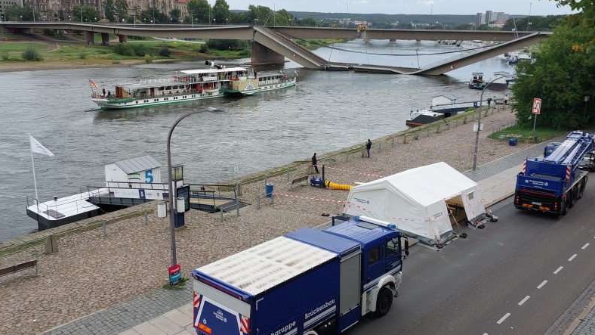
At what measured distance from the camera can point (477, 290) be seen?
17.5 meters

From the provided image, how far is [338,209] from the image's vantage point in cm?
2633

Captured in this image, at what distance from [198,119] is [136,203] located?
3452 cm

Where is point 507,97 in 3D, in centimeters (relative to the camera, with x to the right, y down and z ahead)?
(2932, -969, 7466)

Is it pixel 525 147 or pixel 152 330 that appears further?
pixel 525 147

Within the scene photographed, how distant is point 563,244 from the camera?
2169cm

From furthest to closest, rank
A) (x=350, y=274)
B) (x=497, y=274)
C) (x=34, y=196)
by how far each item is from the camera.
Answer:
(x=34, y=196) → (x=497, y=274) → (x=350, y=274)

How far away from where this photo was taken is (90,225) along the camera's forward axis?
23563mm

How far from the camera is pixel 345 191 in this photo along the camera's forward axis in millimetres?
29969

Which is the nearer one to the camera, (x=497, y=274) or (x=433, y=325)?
(x=433, y=325)

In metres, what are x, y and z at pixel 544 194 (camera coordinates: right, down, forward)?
(11.38, 1.25, 24.73)

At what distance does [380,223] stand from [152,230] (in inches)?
423

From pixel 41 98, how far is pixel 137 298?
63.9m

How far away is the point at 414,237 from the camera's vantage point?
21.2 metres

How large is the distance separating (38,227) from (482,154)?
29775mm

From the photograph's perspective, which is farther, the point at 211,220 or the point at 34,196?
the point at 34,196

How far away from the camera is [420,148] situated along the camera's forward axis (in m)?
42.3

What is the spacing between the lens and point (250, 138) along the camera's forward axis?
5306 cm

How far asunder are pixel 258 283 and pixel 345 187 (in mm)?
18435

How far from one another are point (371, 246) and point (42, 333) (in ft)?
30.4

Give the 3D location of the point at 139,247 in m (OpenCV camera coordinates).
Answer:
(-6.18, 3.13, 21.14)

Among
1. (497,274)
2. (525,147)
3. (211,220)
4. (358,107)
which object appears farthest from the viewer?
(358,107)

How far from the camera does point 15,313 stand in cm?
1590
